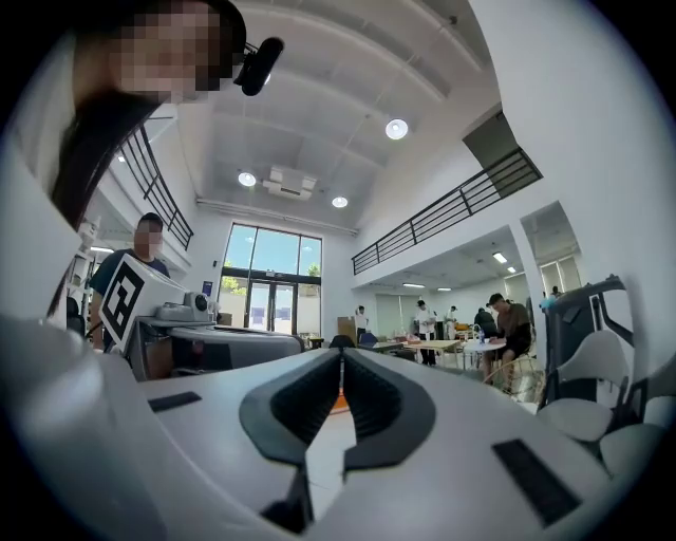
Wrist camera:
What's the as-the-crow-flies distance from the point at [274, 271] to the point at [308, 254]? Answer in cm. 140 cm.
From the viewpoint of this shot, is the point at [308, 254] under 1200 cm away? Yes.
How far is the point at [396, 328] to the point at [440, 235]? Answer in cm. 451 cm.
From where this photo was taken, how far away is the point at [335, 299]? Answer in cm. 561 cm.
So how far away from us is the point at [260, 143] in this picture? Answer in cm. 344 cm.
Estimate the extra distance from the camera to the point at [396, 328] compared with the point at [340, 152]. Answer in cm. 226 cm.
Between the point at [335, 299] and the point at [340, 152], what's the distance? Answer in cm. 479 cm.
Which object lies further away from the lens, the point at [440, 235] or the point at [274, 271]? The point at [274, 271].
